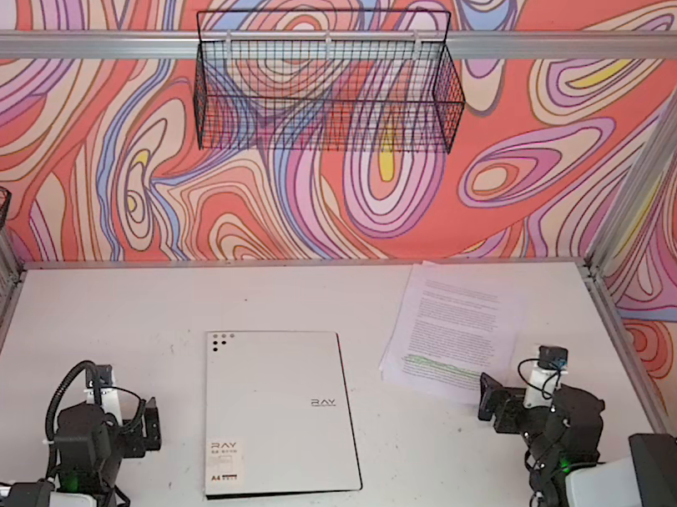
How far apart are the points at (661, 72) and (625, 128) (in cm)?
10.8
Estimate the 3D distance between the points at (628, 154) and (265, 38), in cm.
68.8
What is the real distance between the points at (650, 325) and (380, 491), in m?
0.605
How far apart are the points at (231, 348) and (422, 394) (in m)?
0.344
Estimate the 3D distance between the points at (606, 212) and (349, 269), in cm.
51.5
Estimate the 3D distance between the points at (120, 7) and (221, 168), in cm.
31.1
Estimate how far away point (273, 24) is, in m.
0.932
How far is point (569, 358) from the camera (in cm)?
84.4
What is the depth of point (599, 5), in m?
0.915
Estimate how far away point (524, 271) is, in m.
1.260
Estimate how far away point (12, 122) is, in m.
1.029
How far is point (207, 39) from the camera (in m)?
0.908
